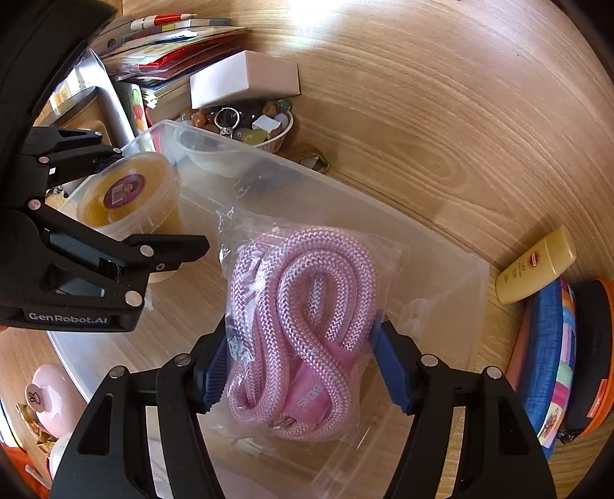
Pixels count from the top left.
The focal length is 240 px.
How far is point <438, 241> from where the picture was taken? roughly 11.0 cm
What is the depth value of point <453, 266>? roughly 11.4 cm
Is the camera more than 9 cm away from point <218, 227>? yes
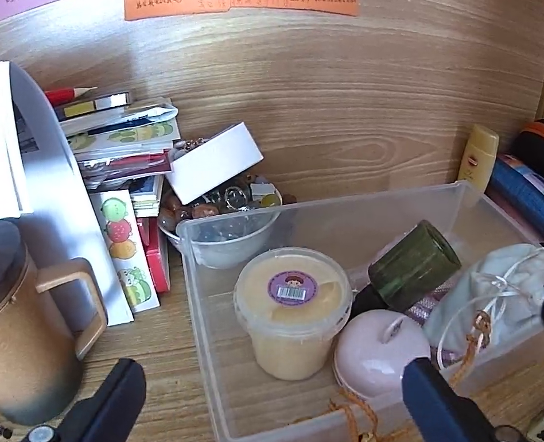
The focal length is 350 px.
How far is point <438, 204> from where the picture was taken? roughly 29.4 cm
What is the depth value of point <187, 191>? roughly 26.3 cm
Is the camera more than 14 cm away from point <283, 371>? yes
